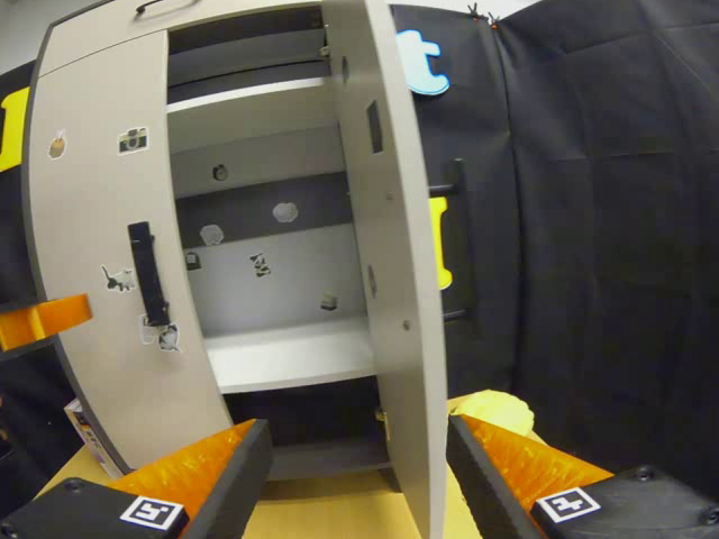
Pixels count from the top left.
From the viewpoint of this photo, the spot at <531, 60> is 889 mm away.
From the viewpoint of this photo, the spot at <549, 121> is 898 mm away.
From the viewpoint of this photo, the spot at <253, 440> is 122 mm away.
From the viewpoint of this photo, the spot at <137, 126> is 358 mm away.
